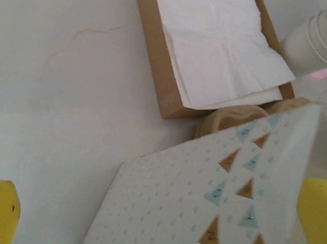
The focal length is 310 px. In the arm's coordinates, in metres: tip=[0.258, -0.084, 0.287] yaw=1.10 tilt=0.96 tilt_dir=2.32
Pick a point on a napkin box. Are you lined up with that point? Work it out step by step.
Napkin box: pixel (212, 43)
Spot straight below the gripper: (43, 214)
Error right in the image: about 0.200 m
Error up in the image: about 0.230 m
Image right, in the arm's axes = (cos(yaw), sin(yaw)) = (cos(1.10), sin(1.10)) = (0.454, 0.891)
Image up, in the arm's axes = (-sin(yaw), cos(yaw)) = (-0.891, 0.454)
Move = error right * image right + error up * image up = 0.200 * (0.454, 0.891) + 0.230 * (-0.891, 0.454) = (-0.114, 0.283) m
Goal = tip + move = (0.258, -0.084) + (-0.114, 0.283) = (0.144, 0.199) m
Distance to move = sqrt((-0.114)^2 + 0.283^2) = 0.305 m
Lined up (within 0.02 m)? 0.305 >= 0.02, so no
